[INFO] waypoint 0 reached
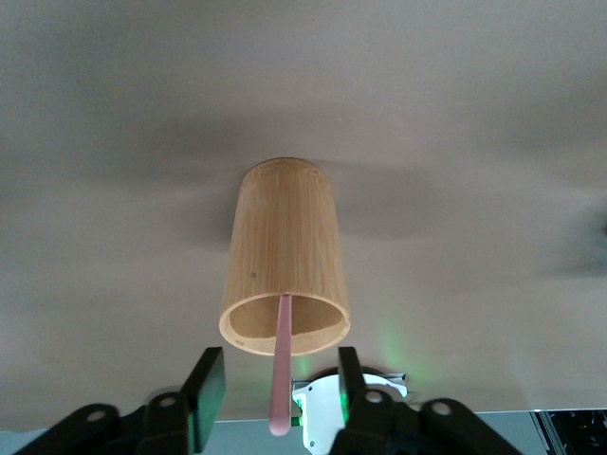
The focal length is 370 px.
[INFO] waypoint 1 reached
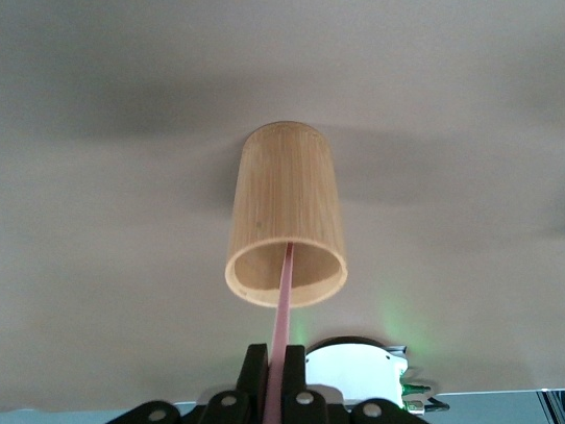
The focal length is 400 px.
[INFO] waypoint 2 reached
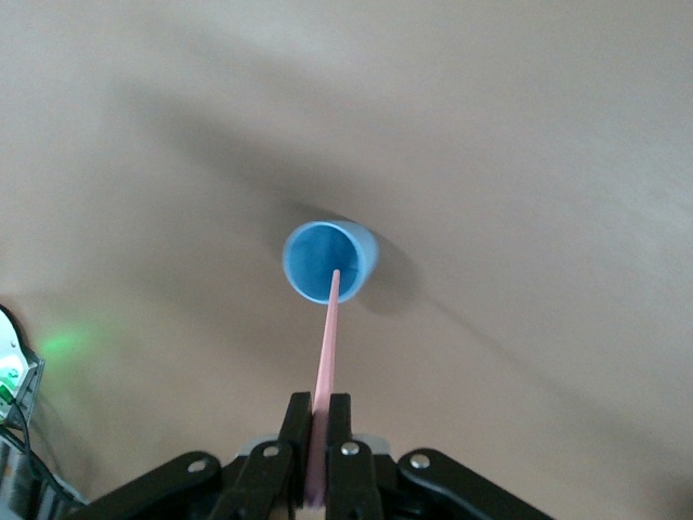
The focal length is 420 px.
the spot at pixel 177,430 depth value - 0.611 m.
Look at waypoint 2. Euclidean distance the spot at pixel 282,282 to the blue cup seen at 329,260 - 0.083 m.
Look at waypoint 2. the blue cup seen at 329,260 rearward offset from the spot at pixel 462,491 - 0.365 m.
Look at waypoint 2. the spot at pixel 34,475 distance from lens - 0.653 m.
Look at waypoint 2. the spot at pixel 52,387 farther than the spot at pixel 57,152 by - 0.102 m.
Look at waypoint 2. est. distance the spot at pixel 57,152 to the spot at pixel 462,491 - 0.677 m.
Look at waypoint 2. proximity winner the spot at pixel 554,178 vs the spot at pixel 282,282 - The spot at pixel 554,178.
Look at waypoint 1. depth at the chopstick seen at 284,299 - 0.199 m.
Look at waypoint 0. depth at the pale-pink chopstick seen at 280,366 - 0.150 m.
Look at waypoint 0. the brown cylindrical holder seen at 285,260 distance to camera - 0.224 m.
